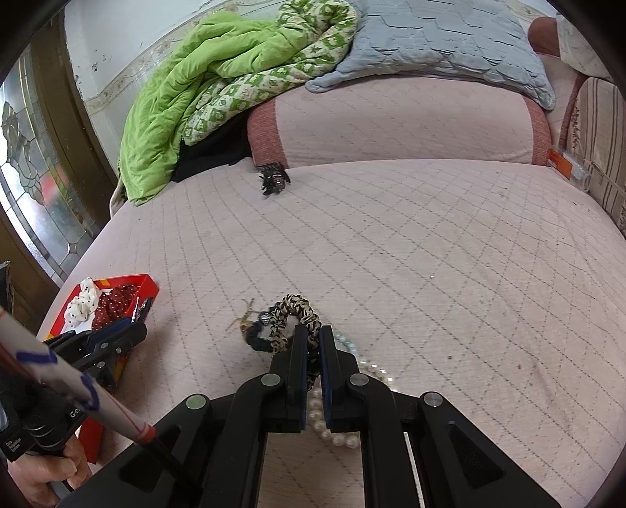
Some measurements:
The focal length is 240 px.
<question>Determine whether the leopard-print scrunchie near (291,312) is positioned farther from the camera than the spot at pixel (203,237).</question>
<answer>no</answer>
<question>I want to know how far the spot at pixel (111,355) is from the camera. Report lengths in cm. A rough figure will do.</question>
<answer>Its depth is about 12 cm.</answer>
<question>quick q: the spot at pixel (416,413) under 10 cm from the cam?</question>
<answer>yes</answer>
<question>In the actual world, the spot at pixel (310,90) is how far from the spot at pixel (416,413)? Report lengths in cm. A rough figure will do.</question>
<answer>approx 57 cm</answer>
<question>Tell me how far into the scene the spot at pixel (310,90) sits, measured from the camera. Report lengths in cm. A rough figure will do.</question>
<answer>Depth: 42 cm.</answer>
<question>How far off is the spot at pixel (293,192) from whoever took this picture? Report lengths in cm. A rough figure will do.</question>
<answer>The camera is 40 cm from the spot at pixel (293,192).</answer>
